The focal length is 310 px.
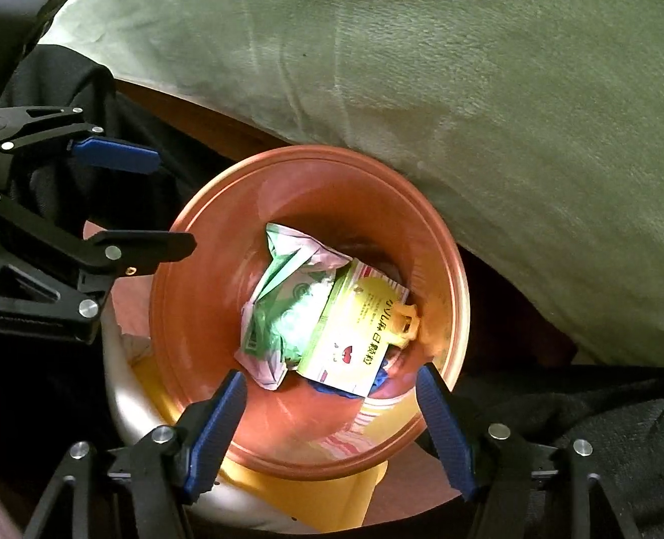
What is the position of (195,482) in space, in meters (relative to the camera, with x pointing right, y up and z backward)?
(-0.034, -0.051, -0.057)

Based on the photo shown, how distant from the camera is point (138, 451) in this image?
57mm

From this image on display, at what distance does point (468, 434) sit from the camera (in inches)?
2.74

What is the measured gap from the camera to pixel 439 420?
0.087 meters

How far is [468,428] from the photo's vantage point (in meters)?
0.072

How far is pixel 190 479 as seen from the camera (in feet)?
0.186

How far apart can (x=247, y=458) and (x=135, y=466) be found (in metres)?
0.149

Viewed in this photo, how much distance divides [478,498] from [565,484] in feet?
0.090

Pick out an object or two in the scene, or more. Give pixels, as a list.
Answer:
- pale green blanket [480,72]

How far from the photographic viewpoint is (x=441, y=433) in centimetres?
8.2

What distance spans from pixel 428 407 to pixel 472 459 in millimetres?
36

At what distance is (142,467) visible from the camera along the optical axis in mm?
52

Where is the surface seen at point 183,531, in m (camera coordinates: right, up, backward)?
(-0.029, -0.050, -0.038)

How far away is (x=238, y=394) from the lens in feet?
0.326

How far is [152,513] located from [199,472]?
0.83 inches
